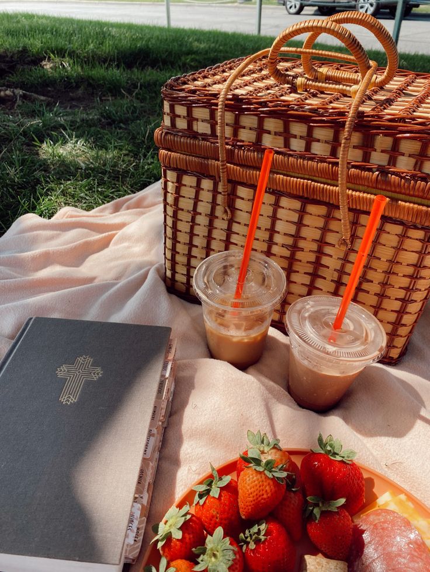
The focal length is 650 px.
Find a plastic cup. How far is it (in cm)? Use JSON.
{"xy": [243, 312], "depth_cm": 62.0}
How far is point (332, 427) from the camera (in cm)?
62.5
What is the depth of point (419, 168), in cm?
57.0
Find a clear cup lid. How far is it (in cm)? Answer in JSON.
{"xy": [341, 340], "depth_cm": 59.1}
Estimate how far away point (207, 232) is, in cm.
70.8
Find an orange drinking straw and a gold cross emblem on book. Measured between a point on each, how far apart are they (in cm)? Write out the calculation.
Orange drinking straw: pixel (254, 220), depth ≈ 60.1 cm
Gold cross emblem on book: pixel (76, 378), depth ≈ 60.0 cm
Gap across the image ≈ 22.0 cm
Depth gap = 60.1 - 60.0 = 0.1 cm
Total distance = sqrt(gap across the image^2 + depth gap^2) = sqrt(22.0^2 + 0.1^2) = 22.0 cm
